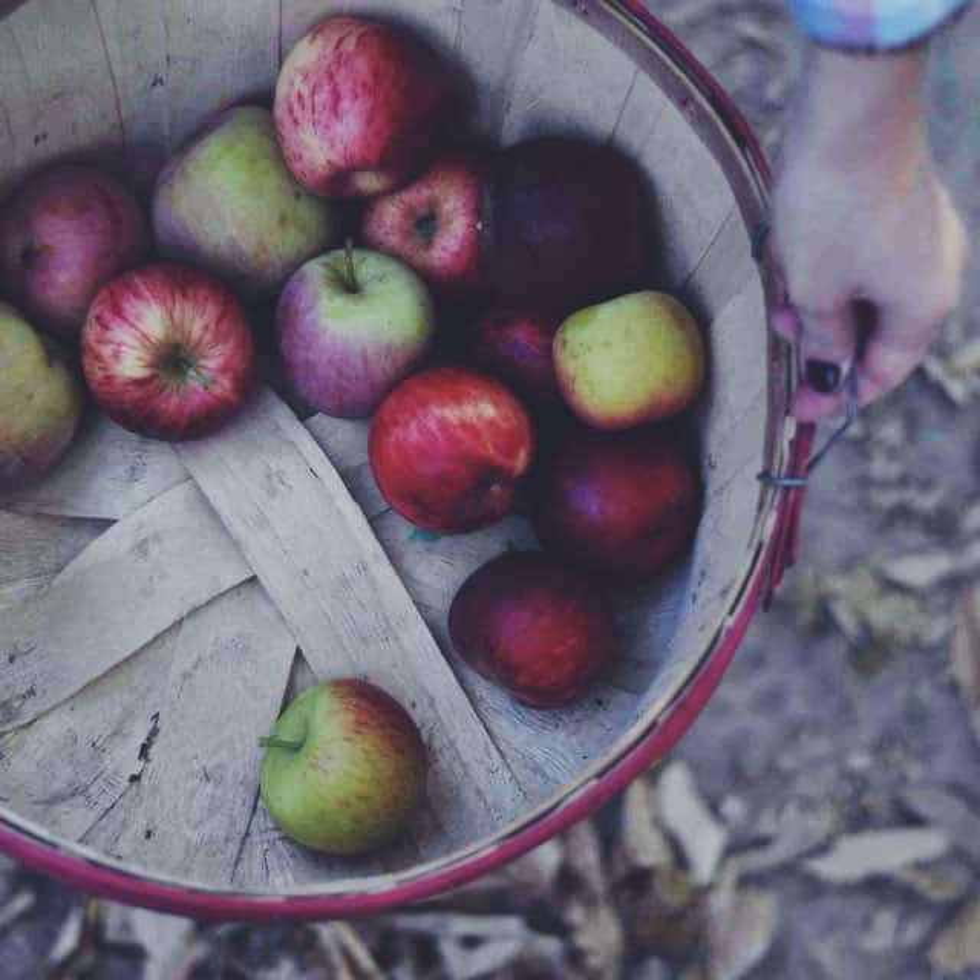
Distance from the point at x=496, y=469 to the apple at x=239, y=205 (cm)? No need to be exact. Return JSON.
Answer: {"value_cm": 17}
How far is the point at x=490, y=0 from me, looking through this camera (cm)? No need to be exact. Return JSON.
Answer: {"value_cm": 80}
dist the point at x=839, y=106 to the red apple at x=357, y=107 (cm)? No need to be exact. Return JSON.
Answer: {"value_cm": 23}
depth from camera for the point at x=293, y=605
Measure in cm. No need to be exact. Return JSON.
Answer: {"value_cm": 83}
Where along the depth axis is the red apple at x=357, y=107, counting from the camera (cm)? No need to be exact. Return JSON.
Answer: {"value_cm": 79}
